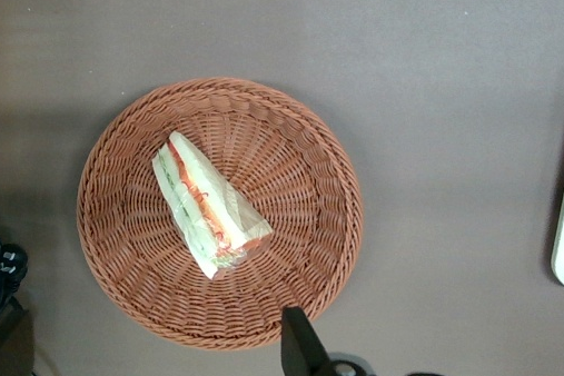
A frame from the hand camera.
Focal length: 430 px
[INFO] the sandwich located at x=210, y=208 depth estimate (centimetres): 38.5
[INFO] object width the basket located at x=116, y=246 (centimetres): 28.9
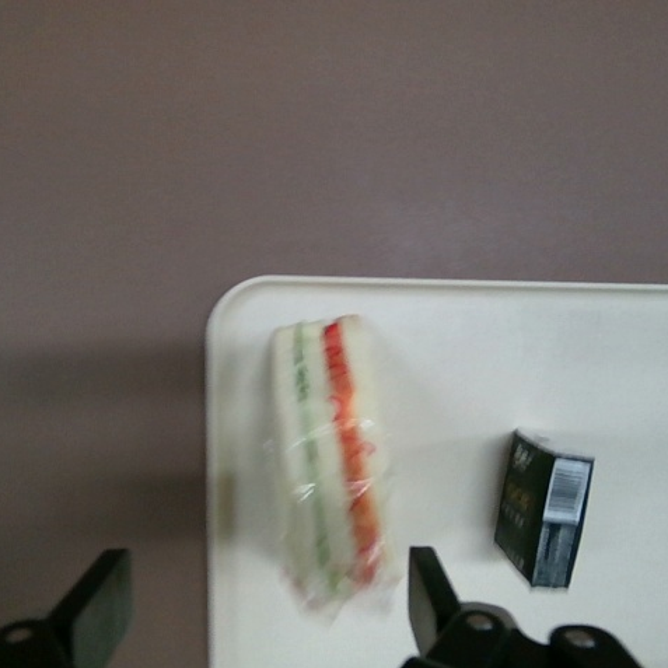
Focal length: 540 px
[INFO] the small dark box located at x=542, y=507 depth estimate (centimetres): 28.6
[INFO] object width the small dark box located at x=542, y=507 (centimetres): 5.2
